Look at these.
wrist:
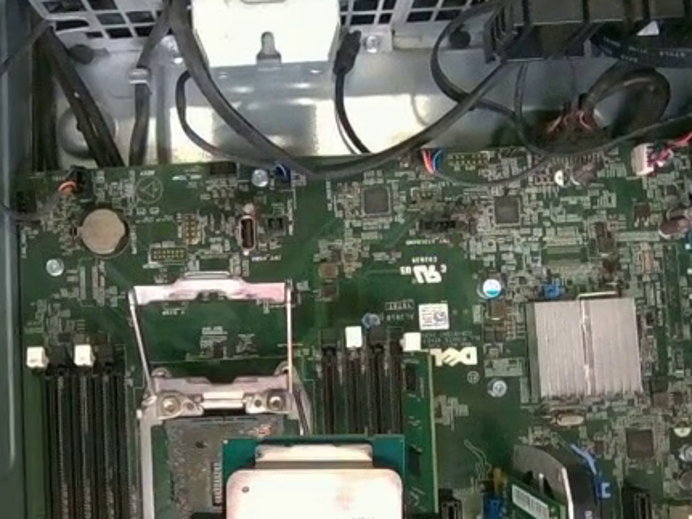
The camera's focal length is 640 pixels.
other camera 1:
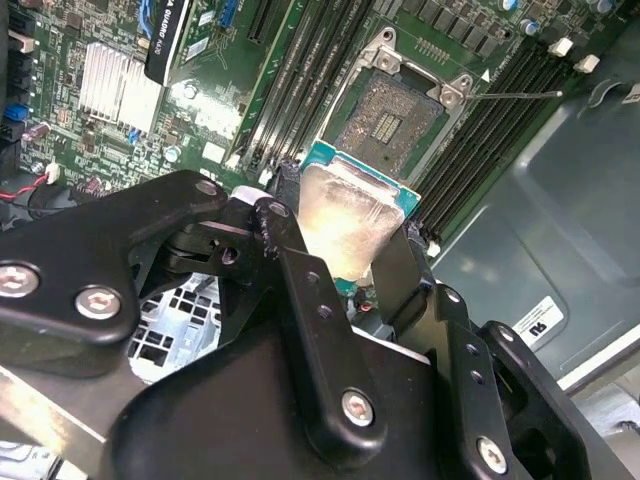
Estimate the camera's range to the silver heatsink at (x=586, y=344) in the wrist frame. 0.282 meters
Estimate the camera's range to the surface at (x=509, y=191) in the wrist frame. 0.296 meters
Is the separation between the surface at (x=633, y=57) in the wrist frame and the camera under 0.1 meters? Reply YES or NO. NO
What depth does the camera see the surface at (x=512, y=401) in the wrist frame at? 0.286 meters
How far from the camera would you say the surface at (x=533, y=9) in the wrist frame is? 0.226 meters
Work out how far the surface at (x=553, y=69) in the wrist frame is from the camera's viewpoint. 0.310 meters
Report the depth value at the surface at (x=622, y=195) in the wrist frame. 0.300 meters
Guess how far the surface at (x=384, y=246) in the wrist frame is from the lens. 0.289 meters
